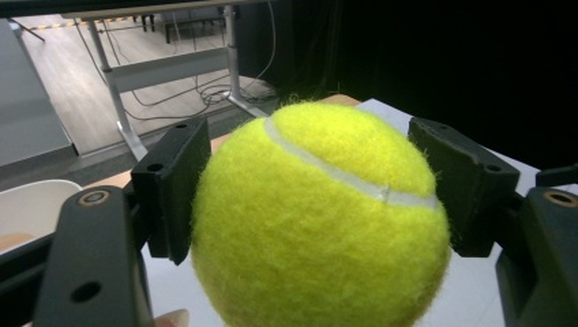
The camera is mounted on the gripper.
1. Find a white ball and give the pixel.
Can't see any white ball
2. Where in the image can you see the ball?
(321, 220)
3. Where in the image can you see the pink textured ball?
No pink textured ball visible
